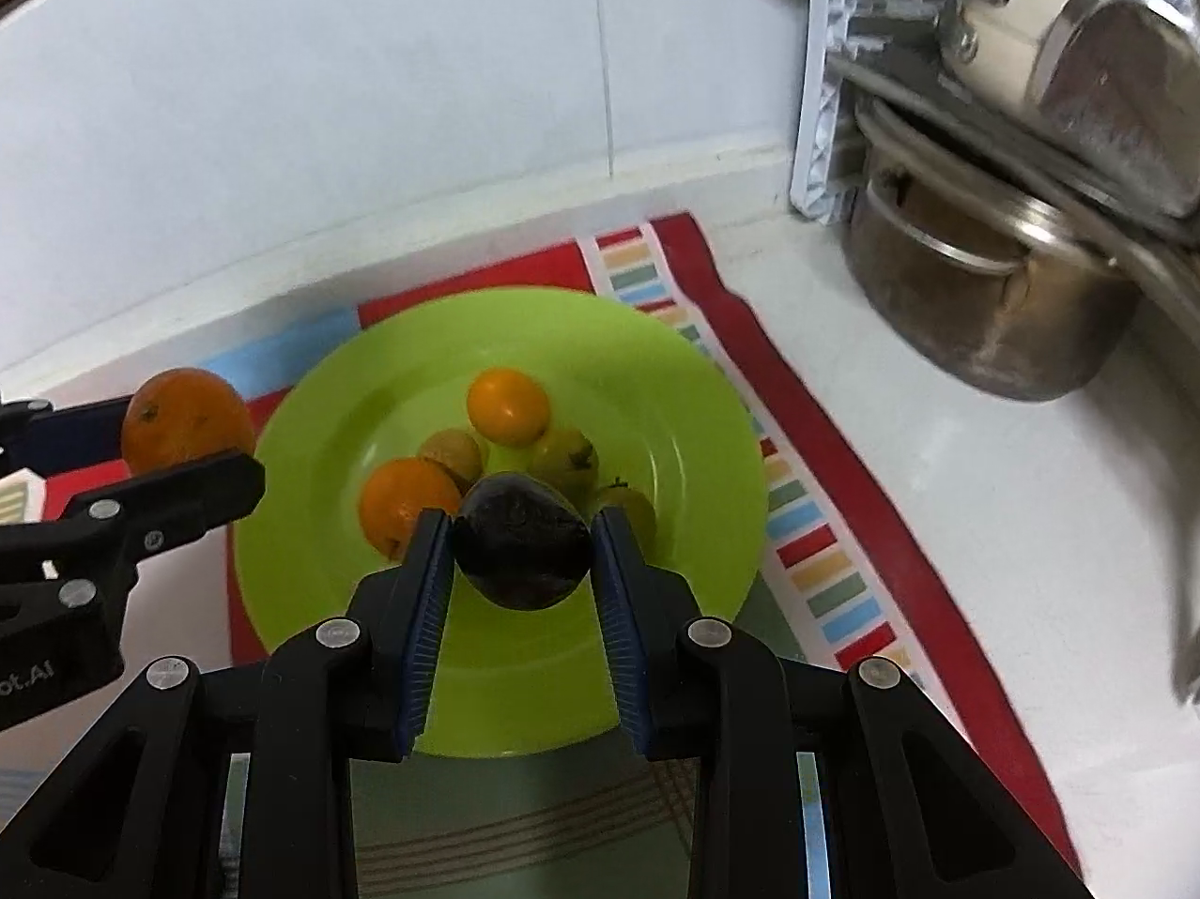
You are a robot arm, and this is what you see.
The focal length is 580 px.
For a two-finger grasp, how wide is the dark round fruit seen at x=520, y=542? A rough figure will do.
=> 3 cm
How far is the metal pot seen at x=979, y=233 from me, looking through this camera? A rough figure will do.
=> 19 cm
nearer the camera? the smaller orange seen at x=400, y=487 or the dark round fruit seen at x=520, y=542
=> The dark round fruit
